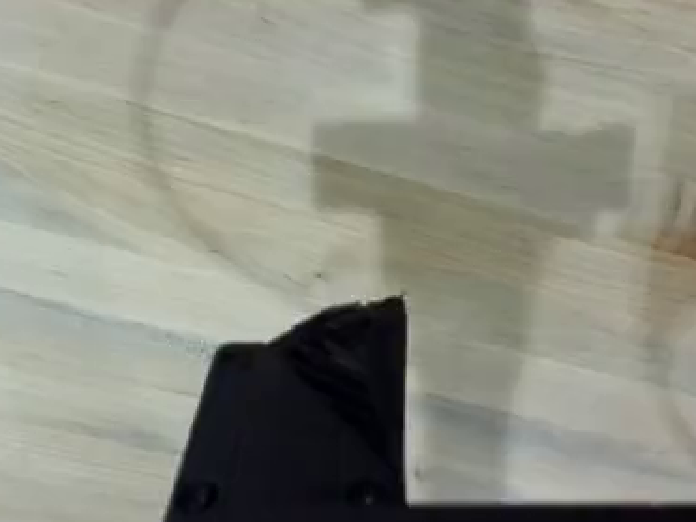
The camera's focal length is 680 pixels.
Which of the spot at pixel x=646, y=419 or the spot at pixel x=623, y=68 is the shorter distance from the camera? The spot at pixel x=623, y=68
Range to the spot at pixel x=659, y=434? 46.2 centimetres
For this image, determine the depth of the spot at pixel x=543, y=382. 45.6 centimetres
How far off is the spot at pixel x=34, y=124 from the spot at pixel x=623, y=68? 35.4 centimetres
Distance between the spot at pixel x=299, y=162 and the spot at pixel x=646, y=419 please 29.4 centimetres
